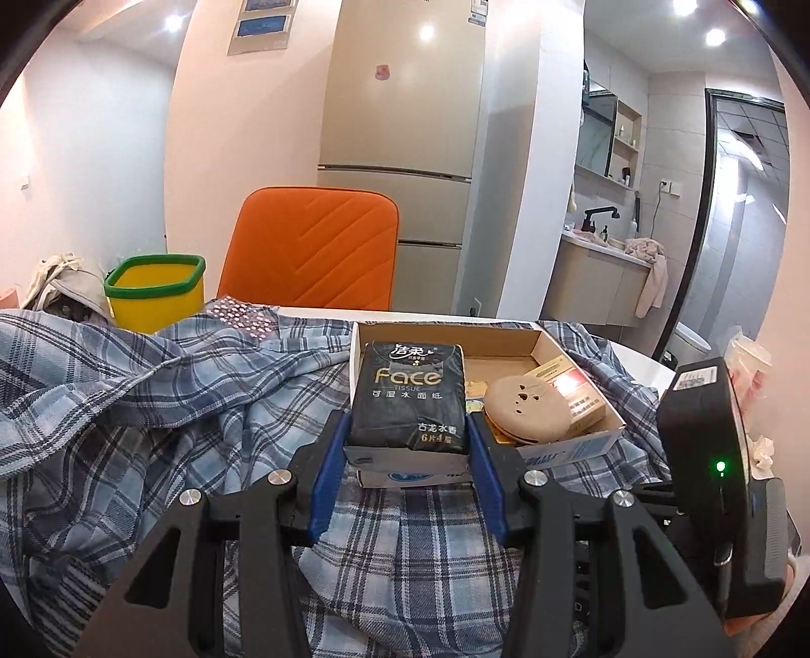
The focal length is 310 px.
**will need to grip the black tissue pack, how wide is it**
Somewhere near 4 cm.

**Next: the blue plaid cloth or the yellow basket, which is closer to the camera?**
The blue plaid cloth is in front.

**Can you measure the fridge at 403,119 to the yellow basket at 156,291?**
Straight line: 91 cm.

